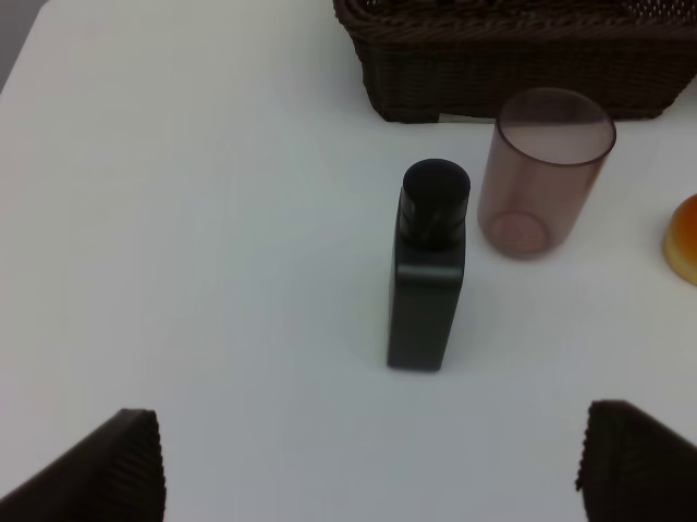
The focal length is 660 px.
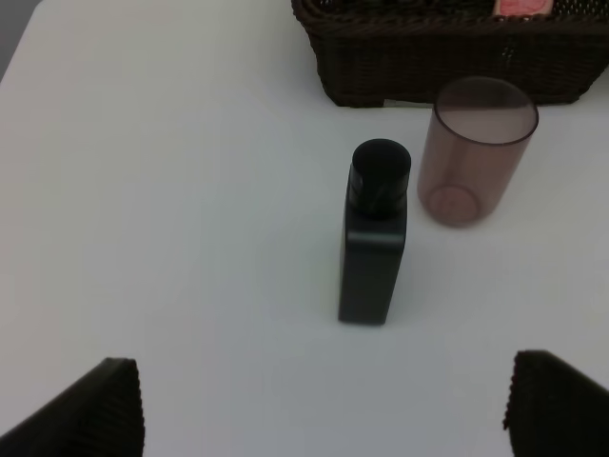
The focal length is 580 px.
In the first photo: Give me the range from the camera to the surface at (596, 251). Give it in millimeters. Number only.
439

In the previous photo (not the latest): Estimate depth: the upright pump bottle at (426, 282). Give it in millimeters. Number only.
315

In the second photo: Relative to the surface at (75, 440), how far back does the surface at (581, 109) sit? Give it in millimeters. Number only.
419

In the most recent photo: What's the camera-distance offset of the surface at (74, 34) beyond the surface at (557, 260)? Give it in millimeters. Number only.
147

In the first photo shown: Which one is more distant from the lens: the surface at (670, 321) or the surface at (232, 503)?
surface at (670, 321)

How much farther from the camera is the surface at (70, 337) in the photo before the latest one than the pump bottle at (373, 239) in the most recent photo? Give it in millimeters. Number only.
82

